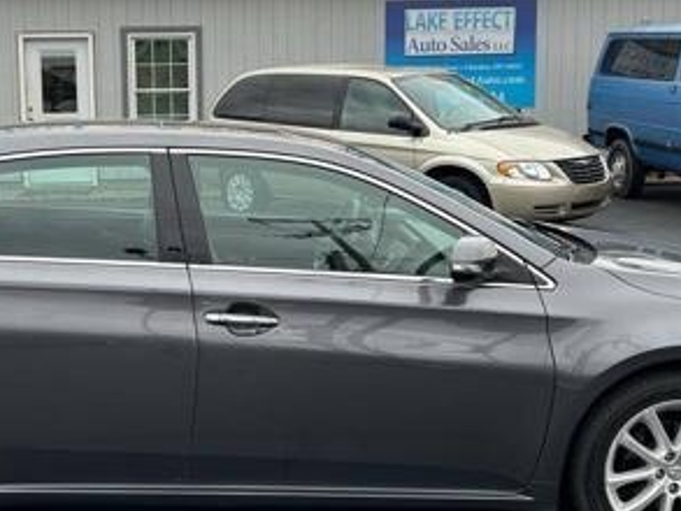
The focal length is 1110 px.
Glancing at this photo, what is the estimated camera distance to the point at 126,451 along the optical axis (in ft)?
12.3

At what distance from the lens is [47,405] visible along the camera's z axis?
12.1 ft

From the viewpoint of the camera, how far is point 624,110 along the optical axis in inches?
564

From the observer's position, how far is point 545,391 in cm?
387

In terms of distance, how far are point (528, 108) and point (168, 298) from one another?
13385 mm

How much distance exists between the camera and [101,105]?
15548 mm

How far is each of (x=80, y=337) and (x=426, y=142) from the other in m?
7.29

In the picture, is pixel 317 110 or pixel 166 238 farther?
pixel 317 110

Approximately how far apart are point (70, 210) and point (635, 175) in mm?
11635

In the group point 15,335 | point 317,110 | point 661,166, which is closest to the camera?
point 15,335

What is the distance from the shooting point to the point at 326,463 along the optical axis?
383 centimetres

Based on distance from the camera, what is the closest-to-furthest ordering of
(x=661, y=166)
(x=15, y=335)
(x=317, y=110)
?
1. (x=15, y=335)
2. (x=317, y=110)
3. (x=661, y=166)

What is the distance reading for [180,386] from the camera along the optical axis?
3.71m

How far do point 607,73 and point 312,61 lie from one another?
397 cm

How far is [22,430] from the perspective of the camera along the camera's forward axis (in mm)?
3691

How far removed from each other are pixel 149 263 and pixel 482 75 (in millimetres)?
13048

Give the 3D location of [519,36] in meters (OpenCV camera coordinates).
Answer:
(2.53, -3.14, 16.23)

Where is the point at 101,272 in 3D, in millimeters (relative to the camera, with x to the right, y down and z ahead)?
(-813, 60, 3720)

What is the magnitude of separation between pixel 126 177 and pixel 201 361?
70 cm

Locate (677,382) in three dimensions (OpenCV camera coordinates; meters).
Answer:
(1.14, 0.43, 3.98)

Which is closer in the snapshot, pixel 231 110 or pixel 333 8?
pixel 231 110

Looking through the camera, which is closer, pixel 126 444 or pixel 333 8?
pixel 126 444

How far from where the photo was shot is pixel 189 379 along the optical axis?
3.71 meters
